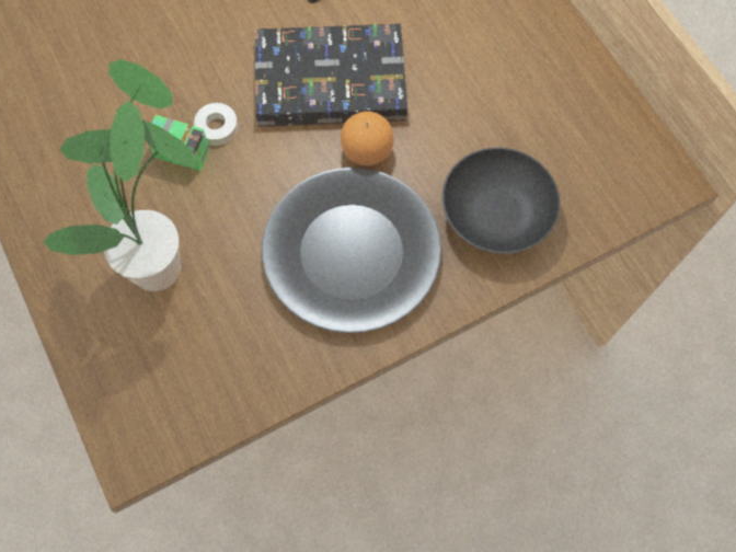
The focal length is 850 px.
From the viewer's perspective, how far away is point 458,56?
4.616 ft

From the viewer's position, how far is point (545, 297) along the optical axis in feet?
7.09

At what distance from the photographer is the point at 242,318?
123.5 centimetres

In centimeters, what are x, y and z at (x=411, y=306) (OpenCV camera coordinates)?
(6.3, 4.4, 122.3)

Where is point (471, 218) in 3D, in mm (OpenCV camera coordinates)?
(158, -88, 1292)

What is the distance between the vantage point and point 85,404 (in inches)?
46.73

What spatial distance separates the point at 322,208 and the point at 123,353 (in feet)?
1.19

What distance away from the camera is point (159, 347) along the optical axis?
1218mm

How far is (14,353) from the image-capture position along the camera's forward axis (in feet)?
6.88

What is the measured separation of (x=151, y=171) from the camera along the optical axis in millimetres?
1323

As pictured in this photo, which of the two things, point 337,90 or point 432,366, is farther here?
point 432,366

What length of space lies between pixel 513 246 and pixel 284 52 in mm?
486

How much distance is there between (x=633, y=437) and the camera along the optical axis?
202.9cm

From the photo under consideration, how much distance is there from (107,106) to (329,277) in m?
0.47

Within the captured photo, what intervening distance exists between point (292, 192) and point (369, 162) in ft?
0.41

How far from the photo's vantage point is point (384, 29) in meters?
1.38

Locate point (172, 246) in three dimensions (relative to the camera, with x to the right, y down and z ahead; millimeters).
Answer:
(-271, -40, 1175)

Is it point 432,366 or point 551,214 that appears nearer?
point 551,214

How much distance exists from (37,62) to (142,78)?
494 millimetres

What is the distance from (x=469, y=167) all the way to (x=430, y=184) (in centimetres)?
6.6
